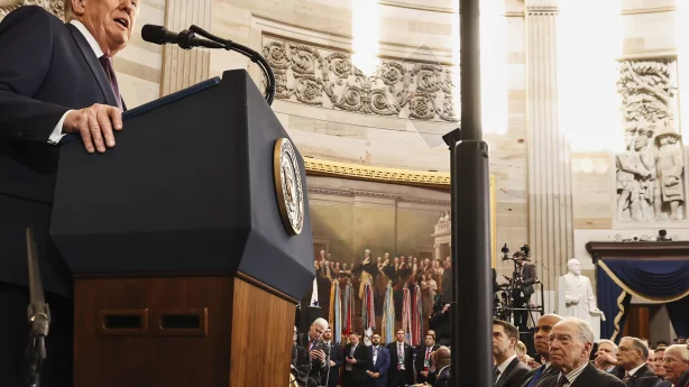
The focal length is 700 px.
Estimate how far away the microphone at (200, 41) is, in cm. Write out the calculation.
Edges: (144, 24), (275, 91)
Physical span across the view ≈ 35.9 cm
Apparent span = √((275 - 144)² + (91 - 24)²) = 147 px
Depth = focal length · physical span / apparent span = 700 · 35.9 / 147 = 171.0 cm
